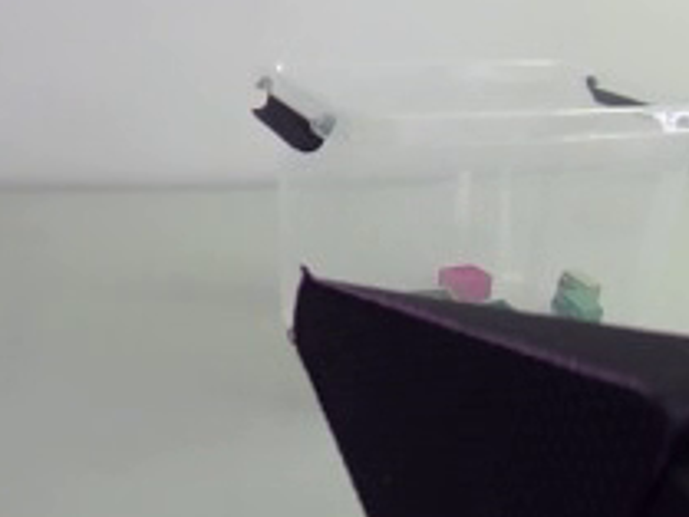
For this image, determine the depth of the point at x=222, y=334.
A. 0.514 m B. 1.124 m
A
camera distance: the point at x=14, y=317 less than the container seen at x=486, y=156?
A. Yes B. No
B
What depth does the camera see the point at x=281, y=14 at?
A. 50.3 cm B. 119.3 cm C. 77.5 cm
C
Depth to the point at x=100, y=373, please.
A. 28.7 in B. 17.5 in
B
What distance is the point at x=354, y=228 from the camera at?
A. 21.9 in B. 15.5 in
B
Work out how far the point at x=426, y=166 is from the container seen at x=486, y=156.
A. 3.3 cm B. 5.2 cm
A
